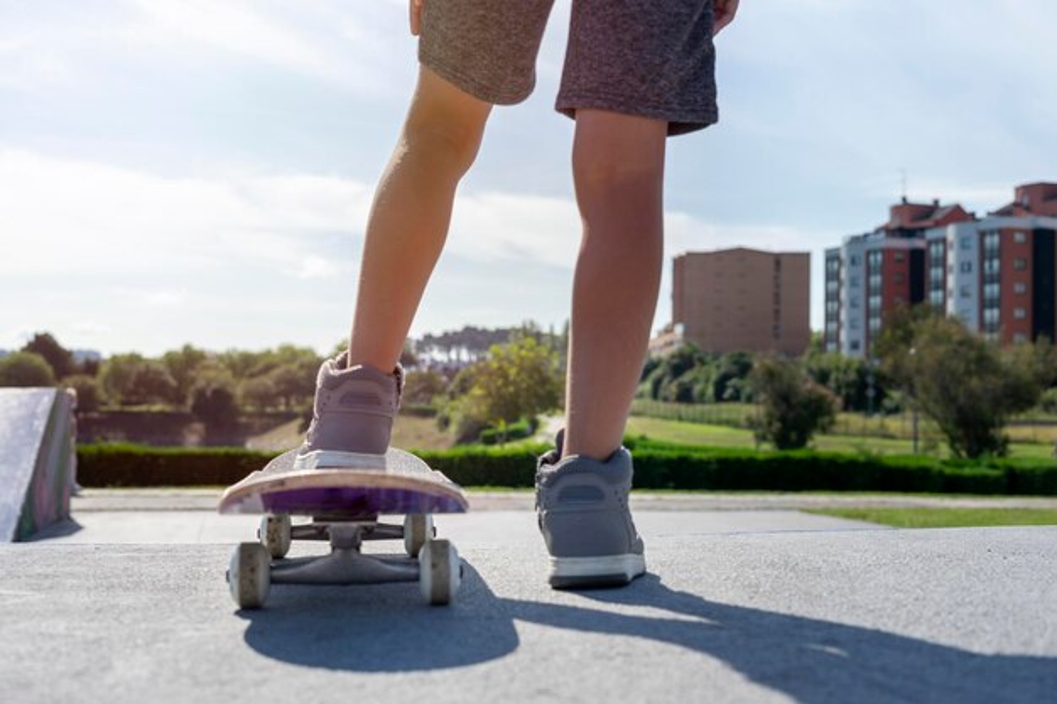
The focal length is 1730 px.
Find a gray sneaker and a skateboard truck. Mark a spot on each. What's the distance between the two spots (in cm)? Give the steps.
Gray sneaker: pixel (588, 520), depth ≈ 149.6 cm
Skateboard truck: pixel (343, 557), depth ≈ 146.4 cm
Offset across the image ≈ 21.0 cm
Depth offset = 149.6 - 146.4 = 3.2 cm
Straight-line distance = √(offset across the image² + depth offset²) = √(21.0² + 3.2²) = 21.2 cm
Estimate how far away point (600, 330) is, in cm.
152.2
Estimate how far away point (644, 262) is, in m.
1.535
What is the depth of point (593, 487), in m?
1.509
